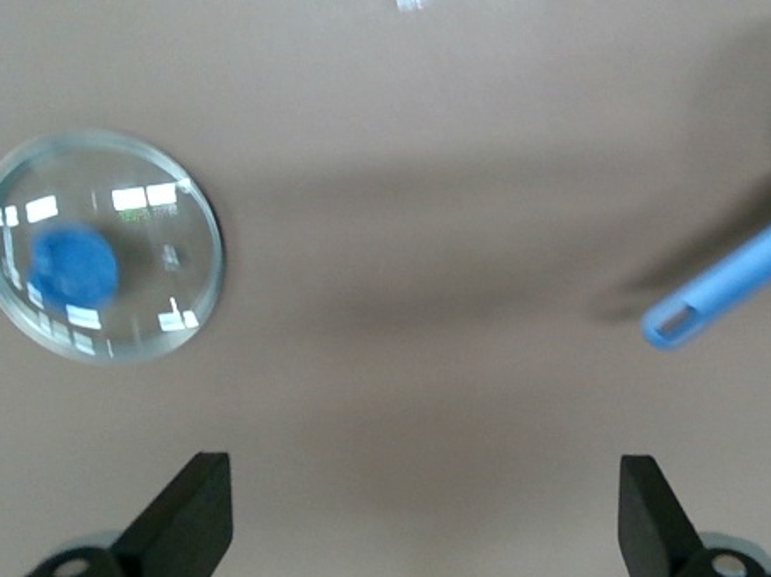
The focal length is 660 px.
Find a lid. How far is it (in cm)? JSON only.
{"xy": [101, 245], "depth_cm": 42.9}
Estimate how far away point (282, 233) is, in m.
0.49
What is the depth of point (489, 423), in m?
0.54
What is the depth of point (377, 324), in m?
0.51
